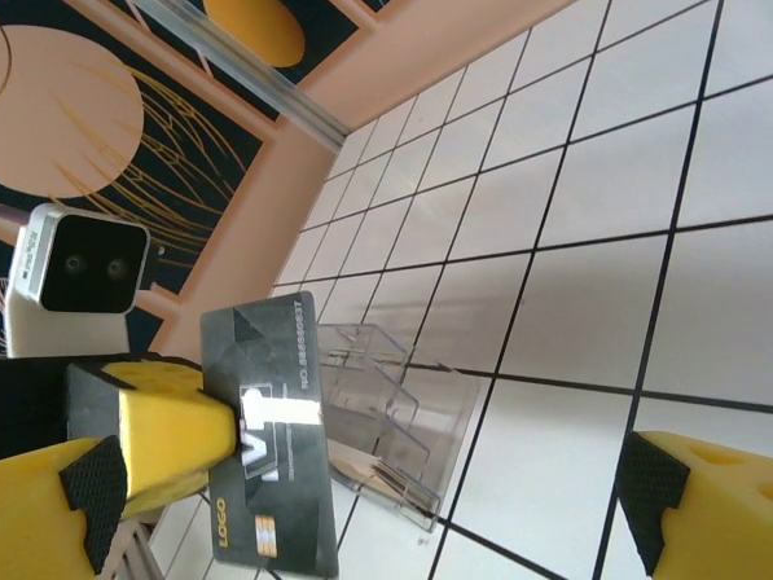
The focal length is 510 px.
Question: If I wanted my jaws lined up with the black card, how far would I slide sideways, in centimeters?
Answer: 3.0 left

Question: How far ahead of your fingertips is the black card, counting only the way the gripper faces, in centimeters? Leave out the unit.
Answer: 4.4

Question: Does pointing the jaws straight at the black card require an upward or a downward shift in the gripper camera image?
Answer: down

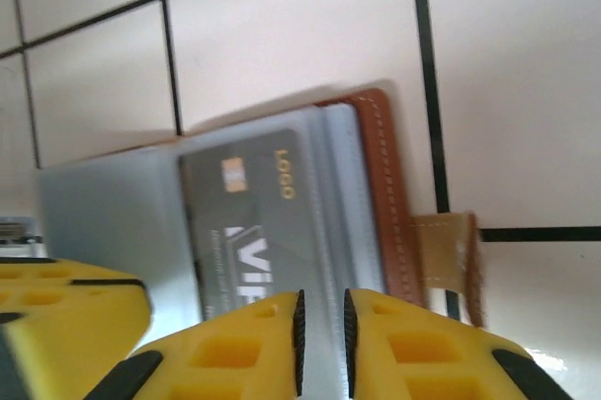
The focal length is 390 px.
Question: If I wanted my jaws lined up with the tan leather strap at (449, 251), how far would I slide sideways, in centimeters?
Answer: 3.6 right

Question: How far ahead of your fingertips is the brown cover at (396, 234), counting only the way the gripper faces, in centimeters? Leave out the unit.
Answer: 2.8

